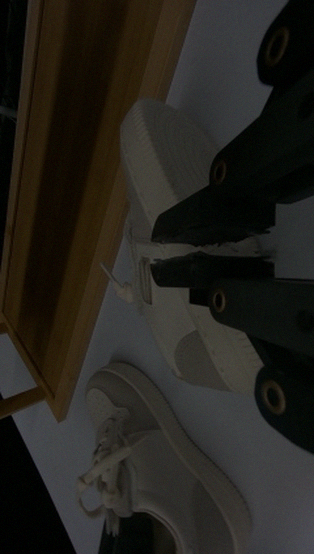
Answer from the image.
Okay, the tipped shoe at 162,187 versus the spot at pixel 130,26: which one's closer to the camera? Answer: tipped shoe at 162,187
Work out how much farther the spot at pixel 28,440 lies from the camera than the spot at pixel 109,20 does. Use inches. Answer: 9.1
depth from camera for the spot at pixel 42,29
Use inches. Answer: 11.8
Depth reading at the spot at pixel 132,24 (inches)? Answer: 8.4
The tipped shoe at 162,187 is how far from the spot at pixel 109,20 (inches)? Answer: 8.2
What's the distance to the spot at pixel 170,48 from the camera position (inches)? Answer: 7.4
